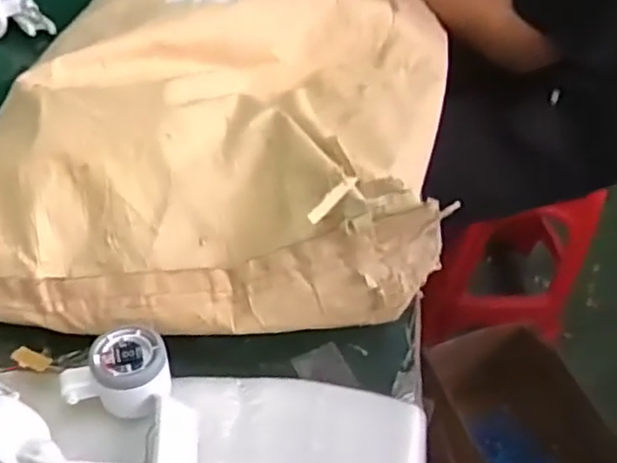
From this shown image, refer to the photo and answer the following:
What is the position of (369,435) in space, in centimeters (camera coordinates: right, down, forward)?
(4.9, 16.3, 50.6)

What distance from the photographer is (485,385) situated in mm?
1299

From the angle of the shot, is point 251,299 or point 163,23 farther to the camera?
point 163,23

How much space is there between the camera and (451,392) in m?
1.336

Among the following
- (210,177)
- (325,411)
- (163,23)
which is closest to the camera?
(325,411)

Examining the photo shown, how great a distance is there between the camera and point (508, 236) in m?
1.691

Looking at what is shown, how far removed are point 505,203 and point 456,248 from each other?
166mm

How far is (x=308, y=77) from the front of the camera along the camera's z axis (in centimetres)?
79.6

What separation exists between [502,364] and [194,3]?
34.92 inches

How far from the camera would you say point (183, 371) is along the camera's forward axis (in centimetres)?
53.6

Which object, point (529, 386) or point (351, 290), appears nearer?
point (351, 290)

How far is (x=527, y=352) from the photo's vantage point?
1.213 m

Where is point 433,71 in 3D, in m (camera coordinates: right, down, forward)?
(0.152, -0.192, 0.824)

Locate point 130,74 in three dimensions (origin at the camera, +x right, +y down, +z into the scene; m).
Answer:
(-0.194, -0.170, 0.721)

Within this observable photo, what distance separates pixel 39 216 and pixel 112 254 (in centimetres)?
7.4

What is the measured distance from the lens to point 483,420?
1291 millimetres

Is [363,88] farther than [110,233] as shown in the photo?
Yes

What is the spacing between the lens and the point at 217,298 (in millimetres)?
533

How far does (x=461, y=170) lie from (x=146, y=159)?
76.2cm

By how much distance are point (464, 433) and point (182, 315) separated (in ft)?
2.157

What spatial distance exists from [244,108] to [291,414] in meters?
0.305

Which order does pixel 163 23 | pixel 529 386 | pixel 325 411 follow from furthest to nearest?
pixel 529 386 → pixel 163 23 → pixel 325 411

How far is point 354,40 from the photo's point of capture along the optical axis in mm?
821
